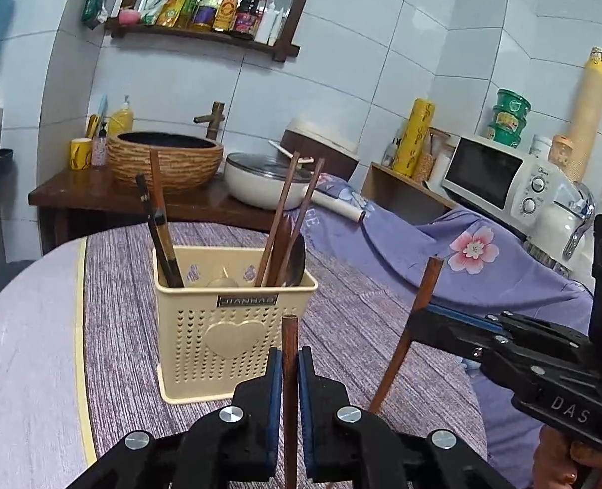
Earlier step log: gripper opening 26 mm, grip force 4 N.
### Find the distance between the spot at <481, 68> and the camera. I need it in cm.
98.9

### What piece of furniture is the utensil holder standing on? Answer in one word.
Table

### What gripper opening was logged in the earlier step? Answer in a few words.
26 mm

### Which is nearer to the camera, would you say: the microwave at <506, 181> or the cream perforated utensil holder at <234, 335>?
cream perforated utensil holder

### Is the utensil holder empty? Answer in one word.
No

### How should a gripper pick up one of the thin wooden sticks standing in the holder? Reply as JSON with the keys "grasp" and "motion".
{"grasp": "close gently around the exposed upper part of the stick", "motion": "lift straight up until it clears the holder"}

